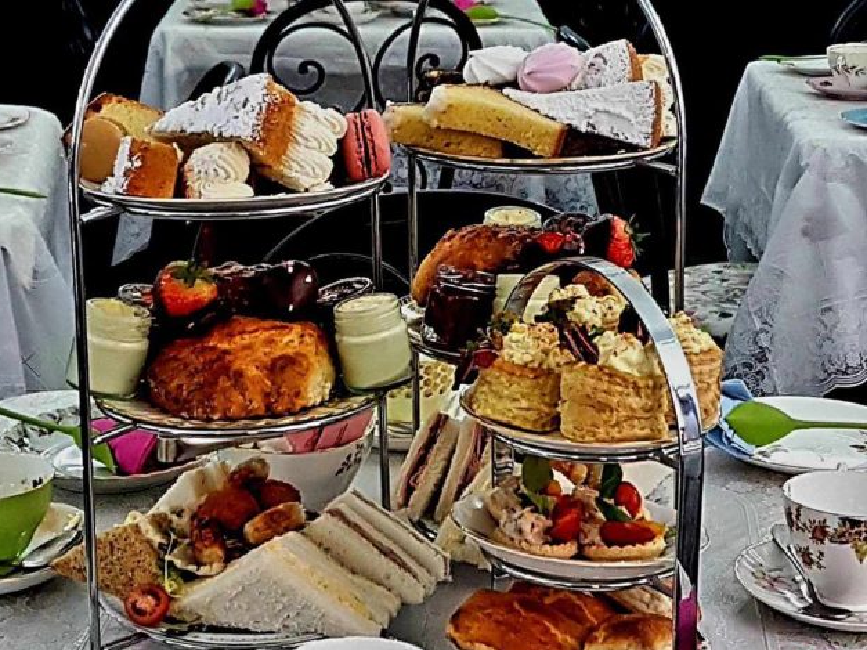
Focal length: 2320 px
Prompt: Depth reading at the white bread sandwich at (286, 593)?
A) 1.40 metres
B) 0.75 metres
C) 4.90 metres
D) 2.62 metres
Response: A

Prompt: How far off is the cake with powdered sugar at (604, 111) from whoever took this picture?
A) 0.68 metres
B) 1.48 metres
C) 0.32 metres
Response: B

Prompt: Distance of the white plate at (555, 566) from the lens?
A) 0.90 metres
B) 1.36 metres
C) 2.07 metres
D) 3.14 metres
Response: B

